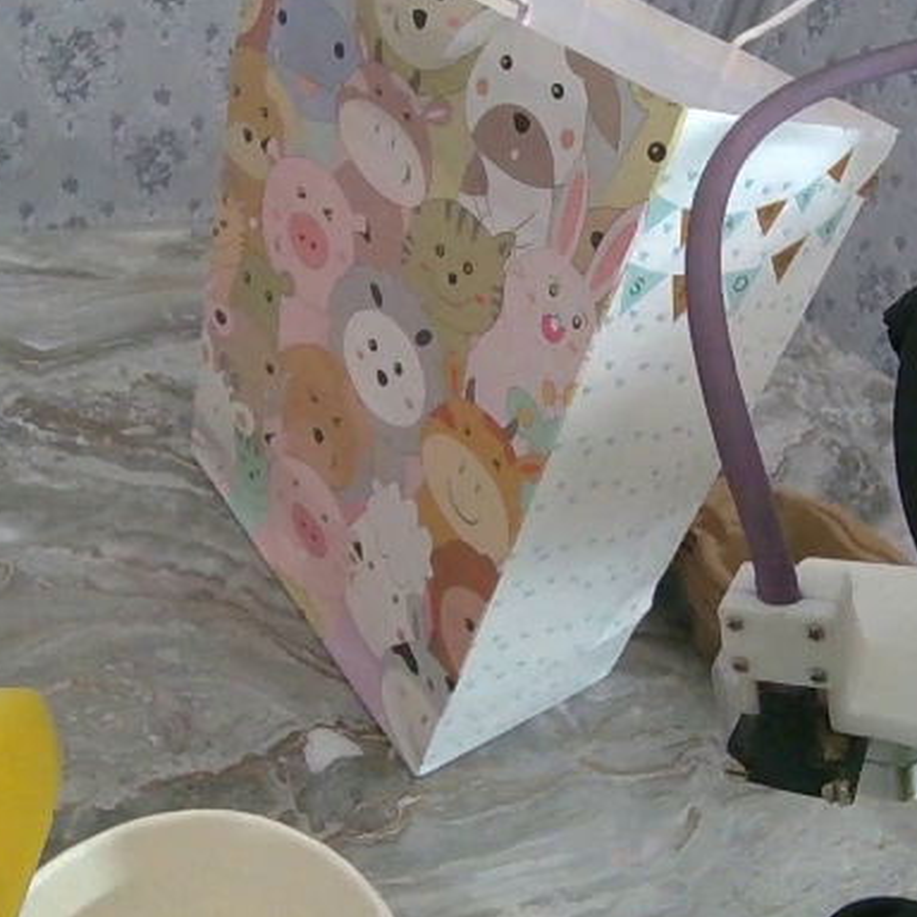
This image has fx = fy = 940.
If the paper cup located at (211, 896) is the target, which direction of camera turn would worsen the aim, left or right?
Right.
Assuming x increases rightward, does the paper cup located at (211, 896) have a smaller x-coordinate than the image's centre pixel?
Yes.
